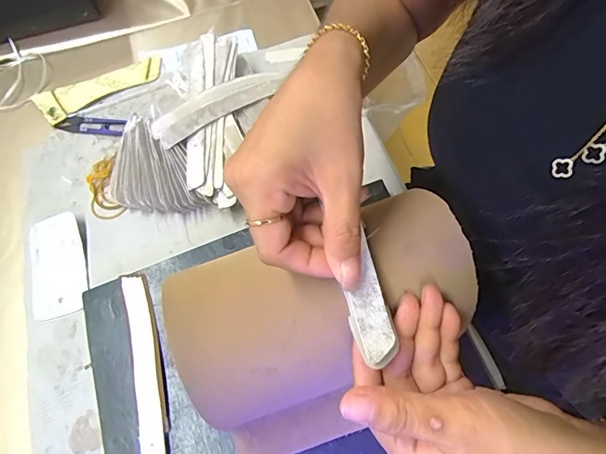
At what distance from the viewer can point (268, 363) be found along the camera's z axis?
0.234 metres

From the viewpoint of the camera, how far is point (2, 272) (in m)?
0.410

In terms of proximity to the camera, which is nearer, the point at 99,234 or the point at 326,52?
the point at 326,52

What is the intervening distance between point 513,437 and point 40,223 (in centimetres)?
44.8

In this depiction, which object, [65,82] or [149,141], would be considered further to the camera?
[65,82]

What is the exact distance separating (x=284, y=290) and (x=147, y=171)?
9.81 inches

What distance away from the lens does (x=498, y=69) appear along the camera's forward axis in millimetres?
207

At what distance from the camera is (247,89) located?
44.5 centimetres

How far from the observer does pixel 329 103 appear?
0.653 ft

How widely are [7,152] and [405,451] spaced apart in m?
0.509

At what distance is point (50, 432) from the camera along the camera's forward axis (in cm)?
34.6

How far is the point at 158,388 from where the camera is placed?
0.332m

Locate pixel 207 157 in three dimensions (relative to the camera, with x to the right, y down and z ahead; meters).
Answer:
(-0.096, -0.069, 0.406)

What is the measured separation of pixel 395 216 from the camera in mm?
250

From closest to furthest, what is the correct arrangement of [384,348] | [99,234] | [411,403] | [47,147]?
[411,403], [384,348], [99,234], [47,147]

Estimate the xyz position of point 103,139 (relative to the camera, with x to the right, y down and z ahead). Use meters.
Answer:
(-0.231, -0.101, 0.470)

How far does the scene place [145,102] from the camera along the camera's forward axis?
49.5 centimetres

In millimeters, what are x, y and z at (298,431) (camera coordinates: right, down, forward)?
(-3, 155, 308)

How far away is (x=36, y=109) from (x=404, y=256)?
487 millimetres

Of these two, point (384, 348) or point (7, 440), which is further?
point (7, 440)

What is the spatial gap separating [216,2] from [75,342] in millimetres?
473

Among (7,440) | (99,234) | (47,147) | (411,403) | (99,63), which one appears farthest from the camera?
(99,63)

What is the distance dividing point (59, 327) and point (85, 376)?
0.181ft
